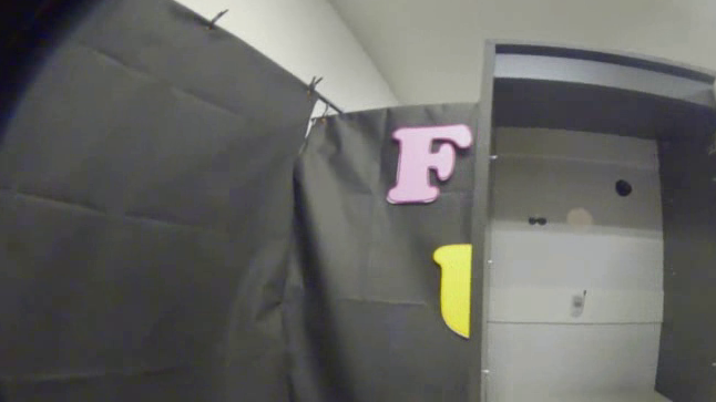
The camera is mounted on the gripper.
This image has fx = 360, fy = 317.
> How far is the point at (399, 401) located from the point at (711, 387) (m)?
0.89 metres
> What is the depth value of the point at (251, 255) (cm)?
119 centimetres
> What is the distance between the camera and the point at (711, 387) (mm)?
250 millimetres
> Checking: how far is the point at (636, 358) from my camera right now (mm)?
471 millimetres
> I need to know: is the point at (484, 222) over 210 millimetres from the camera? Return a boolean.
true
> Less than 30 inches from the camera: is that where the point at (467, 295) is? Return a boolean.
false
